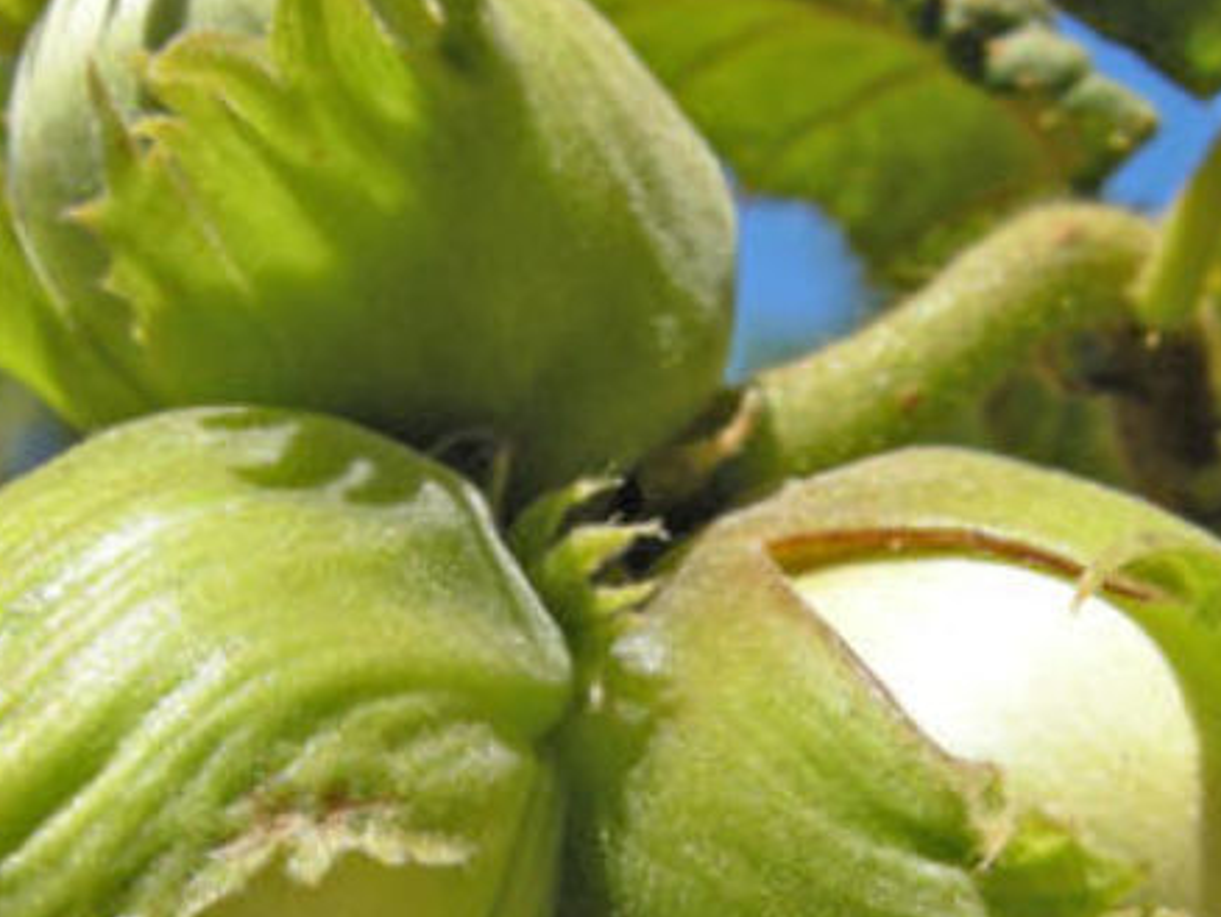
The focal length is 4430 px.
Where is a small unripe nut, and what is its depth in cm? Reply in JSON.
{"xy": [366, 174], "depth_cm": 12.1}
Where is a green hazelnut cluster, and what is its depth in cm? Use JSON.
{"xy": [528, 776], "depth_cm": 11.6}
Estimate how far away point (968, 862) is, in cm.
11.1
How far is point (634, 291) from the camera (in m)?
0.12
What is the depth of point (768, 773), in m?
0.11
